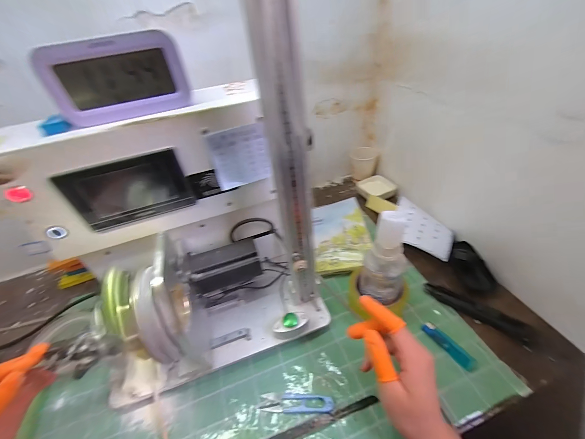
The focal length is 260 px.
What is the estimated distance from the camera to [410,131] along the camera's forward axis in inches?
22.75

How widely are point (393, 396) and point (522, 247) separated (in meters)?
0.345

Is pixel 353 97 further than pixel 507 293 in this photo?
Yes

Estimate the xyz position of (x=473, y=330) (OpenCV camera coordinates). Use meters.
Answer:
(0.289, 0.177, 0.411)

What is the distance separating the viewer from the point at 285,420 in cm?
35.0

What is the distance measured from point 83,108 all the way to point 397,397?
472 millimetres

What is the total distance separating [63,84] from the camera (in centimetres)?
26.6

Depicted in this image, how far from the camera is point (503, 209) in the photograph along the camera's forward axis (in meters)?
0.451

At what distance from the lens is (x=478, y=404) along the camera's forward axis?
0.342m

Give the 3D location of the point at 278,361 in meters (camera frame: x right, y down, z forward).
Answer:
(-0.023, 0.225, 0.407)

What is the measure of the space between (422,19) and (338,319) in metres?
0.577

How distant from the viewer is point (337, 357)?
1.330ft

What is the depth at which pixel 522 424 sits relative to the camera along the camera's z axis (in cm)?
49.0

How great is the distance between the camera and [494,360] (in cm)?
37.7

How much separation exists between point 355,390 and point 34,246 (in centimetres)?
47.3

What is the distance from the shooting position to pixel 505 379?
36.1 cm

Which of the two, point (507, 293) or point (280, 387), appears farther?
point (507, 293)

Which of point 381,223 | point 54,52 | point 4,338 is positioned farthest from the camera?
point 4,338

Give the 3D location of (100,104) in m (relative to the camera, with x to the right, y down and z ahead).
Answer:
(-0.217, -0.130, 0.292)

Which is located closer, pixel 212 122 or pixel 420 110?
pixel 212 122

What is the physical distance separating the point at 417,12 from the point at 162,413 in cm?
80.5

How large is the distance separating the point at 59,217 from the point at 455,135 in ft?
2.135

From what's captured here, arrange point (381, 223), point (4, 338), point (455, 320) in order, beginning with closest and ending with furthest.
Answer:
point (381, 223) < point (455, 320) < point (4, 338)
